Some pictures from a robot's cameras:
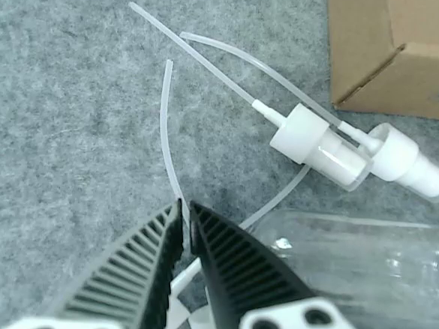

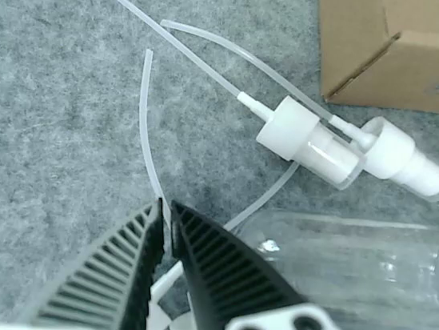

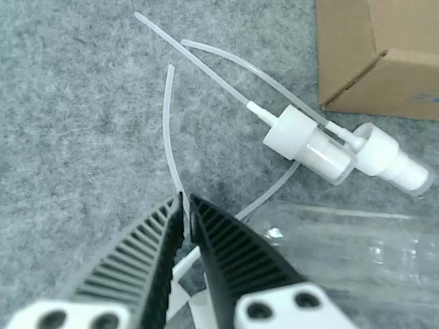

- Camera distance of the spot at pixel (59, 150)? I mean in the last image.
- 16.6 cm
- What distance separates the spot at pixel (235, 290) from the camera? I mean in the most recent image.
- 8.4 cm
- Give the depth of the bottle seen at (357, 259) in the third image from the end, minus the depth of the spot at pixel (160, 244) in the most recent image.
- 5.3 cm
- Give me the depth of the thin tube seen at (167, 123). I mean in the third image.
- 17.3 cm
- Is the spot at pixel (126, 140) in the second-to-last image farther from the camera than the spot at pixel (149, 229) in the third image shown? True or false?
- True
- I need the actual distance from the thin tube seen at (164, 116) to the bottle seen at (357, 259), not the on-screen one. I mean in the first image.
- 11.8 cm
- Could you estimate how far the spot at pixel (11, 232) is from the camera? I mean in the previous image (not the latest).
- 16.0 cm
